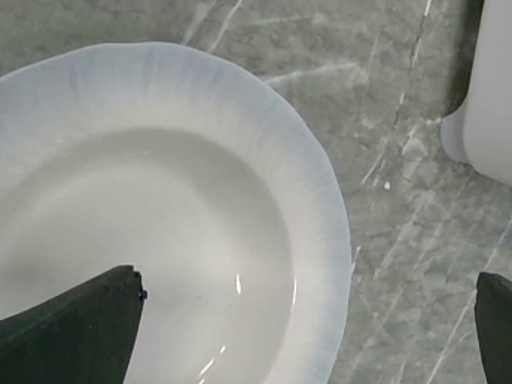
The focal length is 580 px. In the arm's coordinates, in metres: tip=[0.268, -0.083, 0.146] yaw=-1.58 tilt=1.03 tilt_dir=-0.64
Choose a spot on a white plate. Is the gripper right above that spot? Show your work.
White plate: at (151, 157)
Going straight down, the gripper lands at: (93, 226)
Error right in the image ≈ 0.023 m
Error up in the image ≈ 0.029 m
Image right, in the arm's axes = (cos(yaw), sin(yaw)) = (cos(-1.58), sin(-1.58)) = (-0.009, -1.000)
Image up, in the arm's axes = (-sin(yaw), cos(yaw)) = (1.000, -0.009)
Move = error right · image right + error up · image up = 0.023 · (-0.009, -1.000) + 0.029 · (1.000, -0.009) = (0.029, -0.023) m
Target = tip + move = (0.268, -0.083) + (0.029, -0.023) = (0.297, -0.106) m
Distance to move = √(0.029² + (-0.023)²) = 0.037 m
Lined up (within 0.02 m)? 0.037 ≥ 0.02, so no
